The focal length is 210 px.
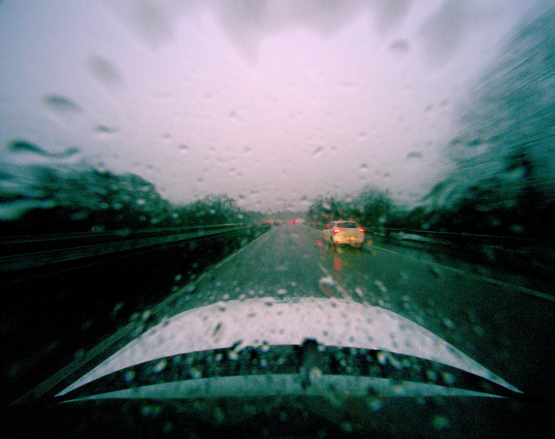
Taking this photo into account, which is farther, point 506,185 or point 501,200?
point 501,200

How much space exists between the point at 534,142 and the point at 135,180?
132ft

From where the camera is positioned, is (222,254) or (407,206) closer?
(222,254)

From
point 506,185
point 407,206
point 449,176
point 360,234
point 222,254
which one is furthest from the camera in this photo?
point 407,206

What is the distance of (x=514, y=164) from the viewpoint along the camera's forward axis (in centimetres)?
1089

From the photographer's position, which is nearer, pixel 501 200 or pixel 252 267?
pixel 252 267

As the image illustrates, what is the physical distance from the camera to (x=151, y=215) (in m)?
32.4

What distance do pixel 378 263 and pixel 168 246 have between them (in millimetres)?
8893

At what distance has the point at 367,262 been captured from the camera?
32.4ft

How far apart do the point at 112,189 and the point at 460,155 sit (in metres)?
33.6

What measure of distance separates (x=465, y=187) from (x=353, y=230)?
33.3 feet

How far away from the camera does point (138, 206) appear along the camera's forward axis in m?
29.5

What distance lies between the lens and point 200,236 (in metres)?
10.2

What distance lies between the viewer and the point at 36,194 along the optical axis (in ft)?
58.1

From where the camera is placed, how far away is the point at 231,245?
12.3 m

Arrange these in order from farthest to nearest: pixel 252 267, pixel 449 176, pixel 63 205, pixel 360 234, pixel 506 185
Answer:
1. pixel 63 205
2. pixel 449 176
3. pixel 506 185
4. pixel 360 234
5. pixel 252 267

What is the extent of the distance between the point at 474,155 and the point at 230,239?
18215 mm

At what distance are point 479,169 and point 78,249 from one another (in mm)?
17832

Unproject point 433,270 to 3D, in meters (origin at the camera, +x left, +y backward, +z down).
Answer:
(-4.31, -5.90, 1.46)

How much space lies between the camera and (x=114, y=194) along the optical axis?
2374 cm

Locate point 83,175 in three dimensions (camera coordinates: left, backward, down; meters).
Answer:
(19.24, -20.23, -4.12)

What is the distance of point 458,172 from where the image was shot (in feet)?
53.8

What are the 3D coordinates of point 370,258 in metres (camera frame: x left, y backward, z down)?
(-4.28, -9.94, 1.91)
